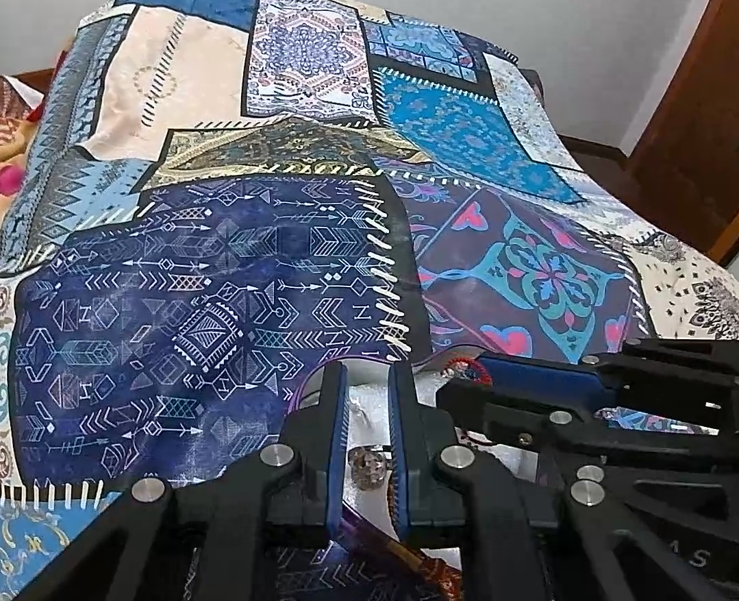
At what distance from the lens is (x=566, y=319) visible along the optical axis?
237 mm

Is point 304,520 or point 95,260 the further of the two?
point 95,260

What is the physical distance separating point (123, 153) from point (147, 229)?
17.0 cm

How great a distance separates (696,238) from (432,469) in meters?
2.107

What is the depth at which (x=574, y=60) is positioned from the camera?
144.6 cm

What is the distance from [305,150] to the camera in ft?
0.977

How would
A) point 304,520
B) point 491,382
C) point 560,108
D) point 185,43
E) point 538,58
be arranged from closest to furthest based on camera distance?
point 304,520 < point 491,382 < point 185,43 < point 538,58 < point 560,108

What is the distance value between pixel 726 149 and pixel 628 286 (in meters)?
1.837

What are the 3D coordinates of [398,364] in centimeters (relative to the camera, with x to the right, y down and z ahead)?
(0.8, 1.9, 12.0)

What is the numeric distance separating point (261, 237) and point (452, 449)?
16.0cm

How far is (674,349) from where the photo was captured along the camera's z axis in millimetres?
139

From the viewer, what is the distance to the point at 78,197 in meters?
0.230

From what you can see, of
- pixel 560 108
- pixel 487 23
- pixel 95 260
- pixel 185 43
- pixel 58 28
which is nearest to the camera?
pixel 95 260

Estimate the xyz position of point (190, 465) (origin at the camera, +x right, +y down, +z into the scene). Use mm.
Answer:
(-69, 65, 145)

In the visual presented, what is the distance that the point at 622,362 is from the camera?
137mm

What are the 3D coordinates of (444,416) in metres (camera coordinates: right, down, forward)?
(0.018, 0.028, 0.098)

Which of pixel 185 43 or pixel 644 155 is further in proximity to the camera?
pixel 644 155

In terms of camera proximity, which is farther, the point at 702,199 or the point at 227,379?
the point at 702,199

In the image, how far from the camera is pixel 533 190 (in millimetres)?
465

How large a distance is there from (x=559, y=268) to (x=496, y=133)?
0.375 m

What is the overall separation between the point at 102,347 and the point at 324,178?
0.533ft

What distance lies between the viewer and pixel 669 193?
1.644 m

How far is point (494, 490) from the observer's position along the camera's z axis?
70 millimetres
